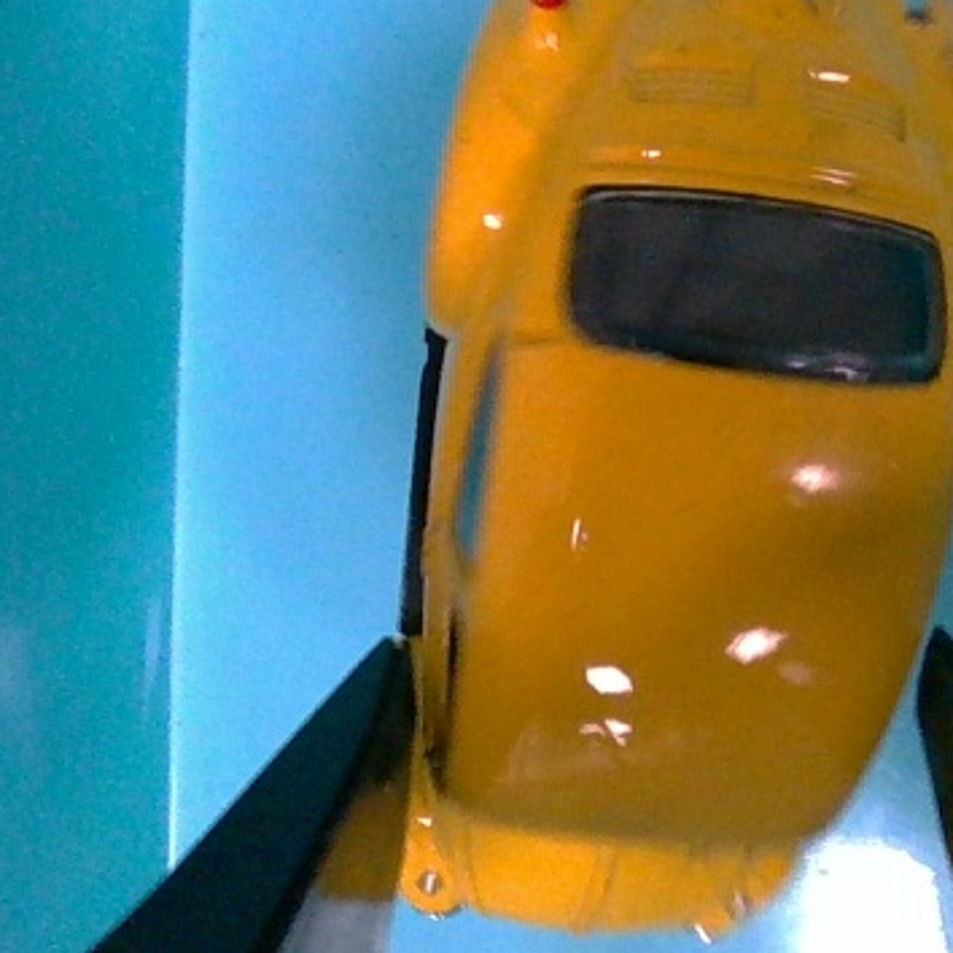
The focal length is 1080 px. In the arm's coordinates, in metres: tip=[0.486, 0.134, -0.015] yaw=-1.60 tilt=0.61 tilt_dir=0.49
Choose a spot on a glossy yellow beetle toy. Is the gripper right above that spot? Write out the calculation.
Glossy yellow beetle toy: at (701, 434)
Spot straight below the gripper: (645, 645)
Error right in the picture ≈ 0.008 m
Error up in the picture ≈ 0.020 m
Picture right, in the arm's axes = (cos(yaw), sin(yaw)) = (cos(-1.60), sin(-1.60)) = (-0.029, -1.000)
Picture up, in the arm's axes = (-sin(yaw), cos(yaw)) = (1.000, -0.029)
Move = error right · picture right + error up · picture up = 0.008 · (-0.029, -1.000) + 0.020 · (1.000, -0.029) = (0.020, -0.009) m
New position = tip + move = (0.486, 0.134) + (0.020, -0.009) = (0.506, 0.125) m
Length of the move = √(0.020² + (-0.009)²) = 0.022 m
Lined up (within 0.02 m)? 0.022 ≥ 0.02, so no
